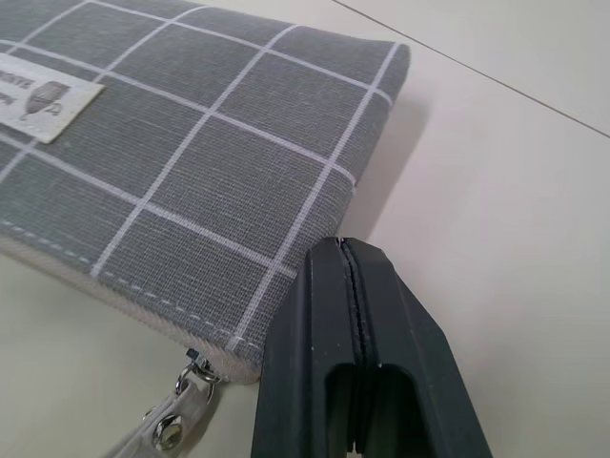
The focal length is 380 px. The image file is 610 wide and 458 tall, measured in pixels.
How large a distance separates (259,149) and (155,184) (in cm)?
3.0

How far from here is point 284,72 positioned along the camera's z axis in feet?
0.41

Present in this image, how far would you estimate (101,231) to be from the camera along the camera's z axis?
91 mm

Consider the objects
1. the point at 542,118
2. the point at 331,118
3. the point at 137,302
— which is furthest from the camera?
the point at 542,118

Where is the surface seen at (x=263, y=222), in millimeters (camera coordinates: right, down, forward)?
(-9, -2, 94)

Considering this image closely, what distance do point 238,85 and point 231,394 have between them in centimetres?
9.1

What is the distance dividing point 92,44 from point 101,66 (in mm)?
14

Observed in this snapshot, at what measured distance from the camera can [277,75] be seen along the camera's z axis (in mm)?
123

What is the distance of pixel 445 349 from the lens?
2.43 inches

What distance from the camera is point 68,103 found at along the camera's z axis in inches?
4.45

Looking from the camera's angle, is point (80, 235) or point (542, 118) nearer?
point (80, 235)

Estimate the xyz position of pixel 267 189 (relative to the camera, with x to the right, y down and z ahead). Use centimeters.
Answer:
(-0.9, -1.1, 10.0)

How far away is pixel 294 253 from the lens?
0.09m

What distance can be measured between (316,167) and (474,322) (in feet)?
0.21

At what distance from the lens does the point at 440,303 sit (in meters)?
0.11

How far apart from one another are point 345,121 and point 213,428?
9.3 cm

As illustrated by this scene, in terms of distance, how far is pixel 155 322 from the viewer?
3.32 inches

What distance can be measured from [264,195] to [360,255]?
0.03 metres

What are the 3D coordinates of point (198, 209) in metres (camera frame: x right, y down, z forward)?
(-0.026, -0.005, 0.095)

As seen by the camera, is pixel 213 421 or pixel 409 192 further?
pixel 409 192

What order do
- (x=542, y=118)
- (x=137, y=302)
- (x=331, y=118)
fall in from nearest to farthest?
1. (x=137, y=302)
2. (x=331, y=118)
3. (x=542, y=118)

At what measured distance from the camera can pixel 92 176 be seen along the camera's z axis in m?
0.10
